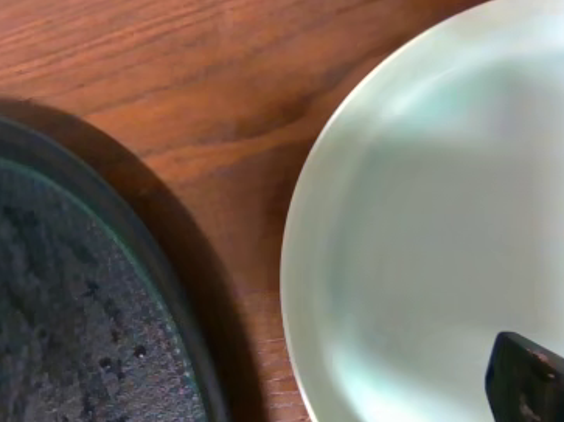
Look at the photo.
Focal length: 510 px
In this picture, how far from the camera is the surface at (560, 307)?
6.7 in
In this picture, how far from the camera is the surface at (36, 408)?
7.8 in
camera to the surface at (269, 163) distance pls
8.2 in
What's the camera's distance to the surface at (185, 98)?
8.8 in
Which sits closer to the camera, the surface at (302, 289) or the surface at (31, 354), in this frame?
The surface at (302, 289)
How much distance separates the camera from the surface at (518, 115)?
7.1 in
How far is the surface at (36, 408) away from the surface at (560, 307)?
7.7 in
